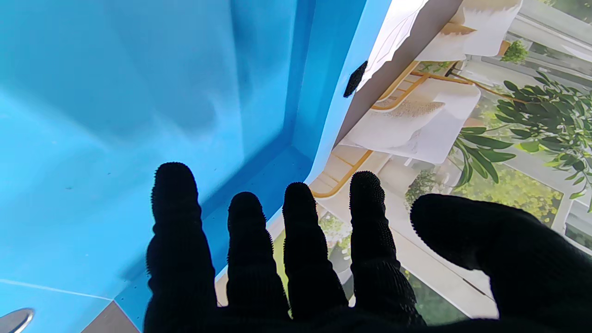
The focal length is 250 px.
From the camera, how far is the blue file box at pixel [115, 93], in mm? 109 mm
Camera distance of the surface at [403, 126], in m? 0.601 m
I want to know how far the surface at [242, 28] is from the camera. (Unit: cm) 14.2 cm
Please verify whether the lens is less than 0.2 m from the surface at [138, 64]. yes
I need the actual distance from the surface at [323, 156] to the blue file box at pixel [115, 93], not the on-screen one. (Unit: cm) 19.4 cm
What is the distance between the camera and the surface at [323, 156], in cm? 27.1 cm
